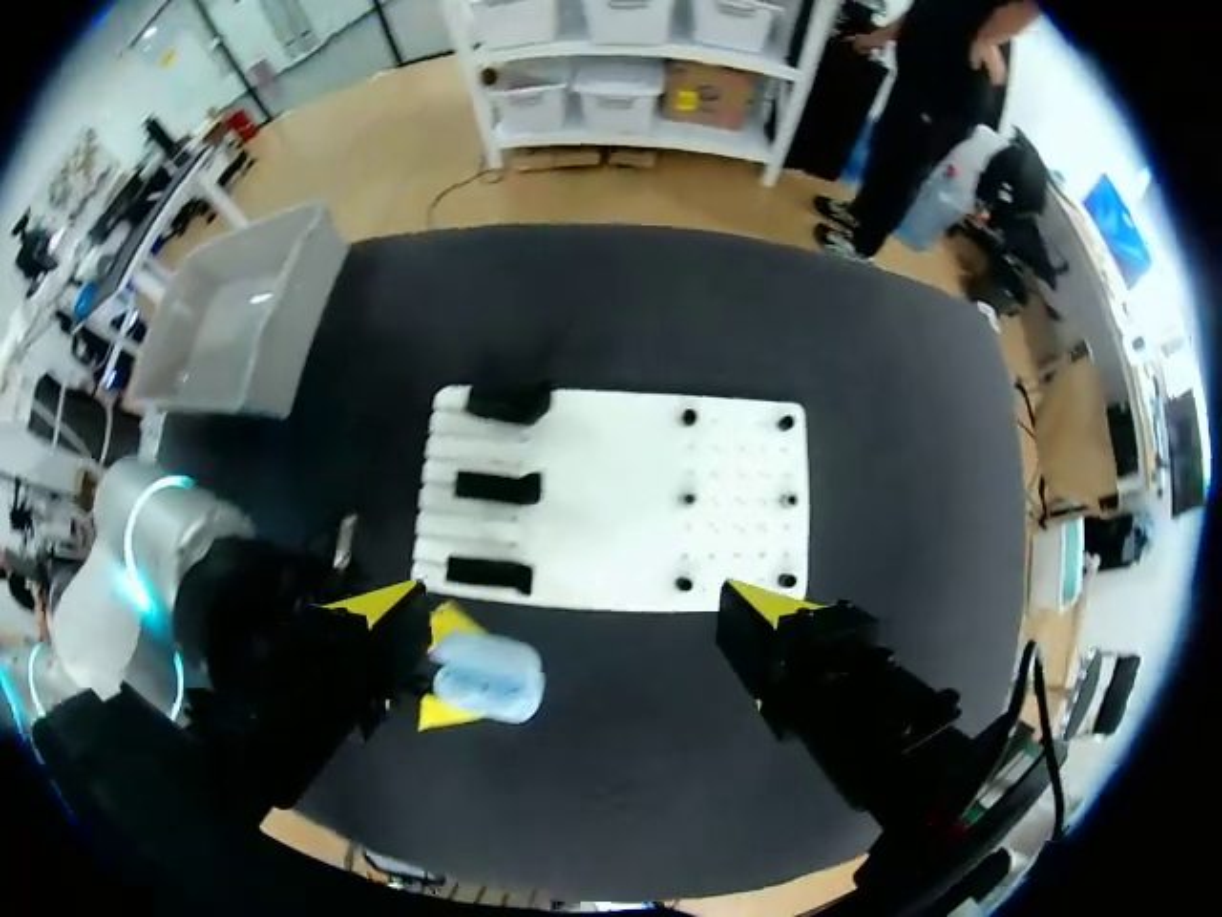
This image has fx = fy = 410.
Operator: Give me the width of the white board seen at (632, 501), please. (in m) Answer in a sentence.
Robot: From the image, the width of the white board seen at (632, 501) is estimated at 0.159 m.
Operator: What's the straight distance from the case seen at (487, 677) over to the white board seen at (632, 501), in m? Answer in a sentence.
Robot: From the case seen at (487, 677) to the white board seen at (632, 501) it is 0.165 m.
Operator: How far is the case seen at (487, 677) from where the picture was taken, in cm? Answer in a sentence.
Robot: The distance between the lens and the case seen at (487, 677) is 14.8 cm.
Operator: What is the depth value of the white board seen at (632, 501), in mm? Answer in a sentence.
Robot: Relative to the camera, the white board seen at (632, 501) sits at a depth of 282 mm.
